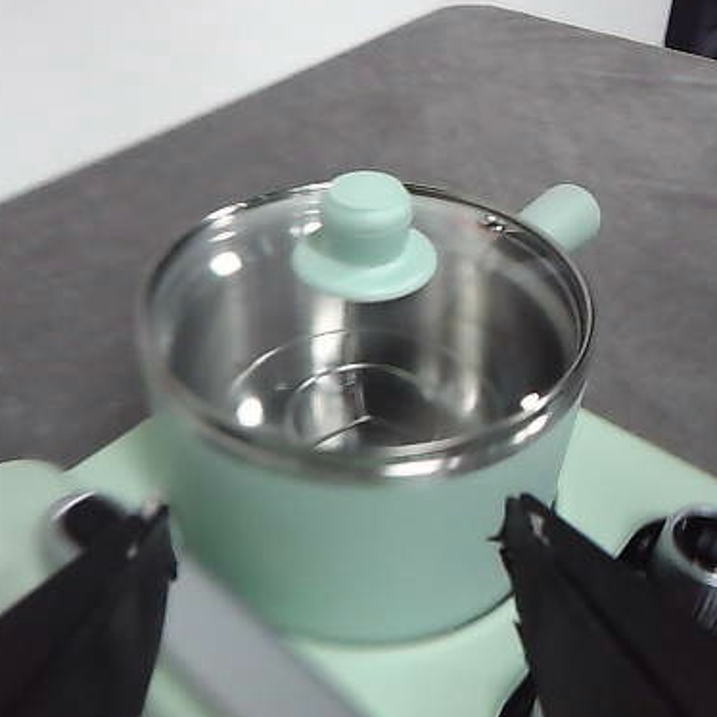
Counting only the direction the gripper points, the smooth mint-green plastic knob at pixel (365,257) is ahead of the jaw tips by 16.9 centimetres.
